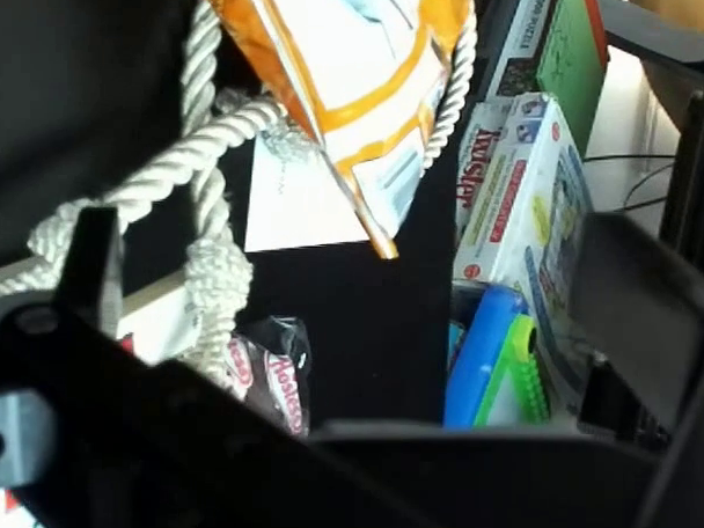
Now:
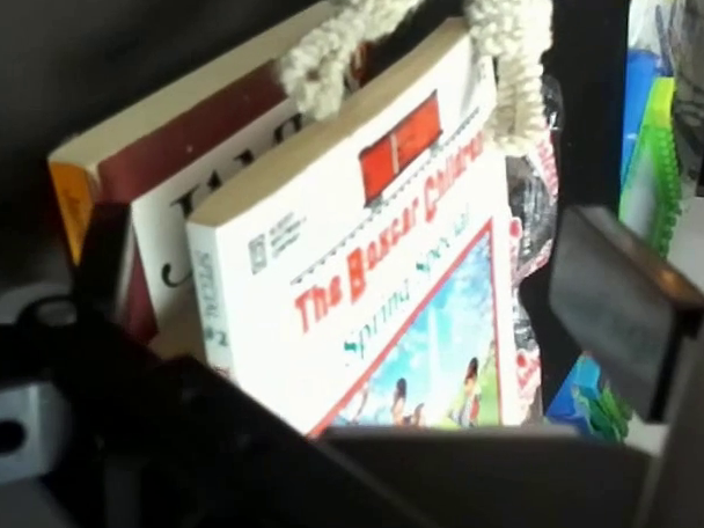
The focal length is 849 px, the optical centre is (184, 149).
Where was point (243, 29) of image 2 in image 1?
out of view
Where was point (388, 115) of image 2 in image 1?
hidden
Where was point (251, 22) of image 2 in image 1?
out of view
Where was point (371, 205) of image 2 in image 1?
hidden
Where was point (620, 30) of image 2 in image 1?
[442, 274]
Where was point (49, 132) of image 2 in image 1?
out of view
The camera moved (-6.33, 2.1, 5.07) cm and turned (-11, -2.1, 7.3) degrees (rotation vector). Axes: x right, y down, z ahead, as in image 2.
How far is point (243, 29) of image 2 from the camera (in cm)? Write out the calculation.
In image 1: out of view, so can't triangulate
Depth ≈ 21.2 cm
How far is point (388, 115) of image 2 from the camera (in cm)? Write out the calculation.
In image 1: hidden, so can't triangulate
Depth ≈ 18.2 cm
